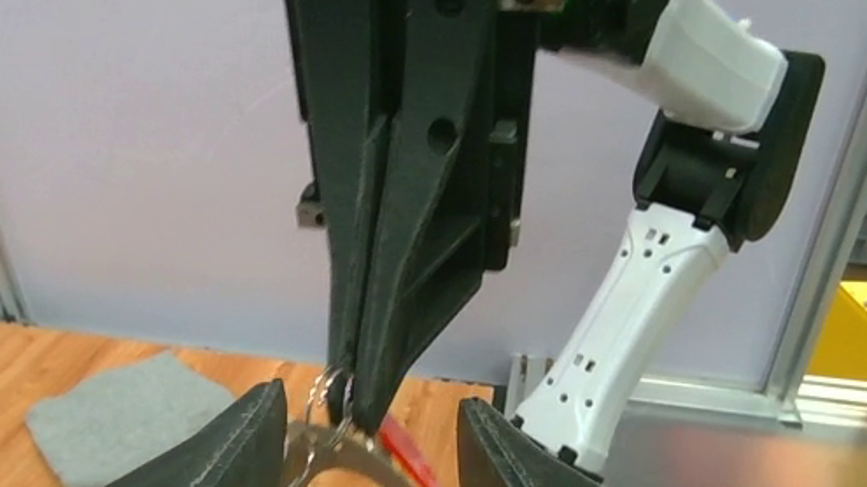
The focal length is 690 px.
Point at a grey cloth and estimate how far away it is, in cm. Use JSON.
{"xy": [126, 412], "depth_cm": 74.9}
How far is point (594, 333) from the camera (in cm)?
49.6
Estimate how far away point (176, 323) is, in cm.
95.0
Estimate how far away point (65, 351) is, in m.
0.89
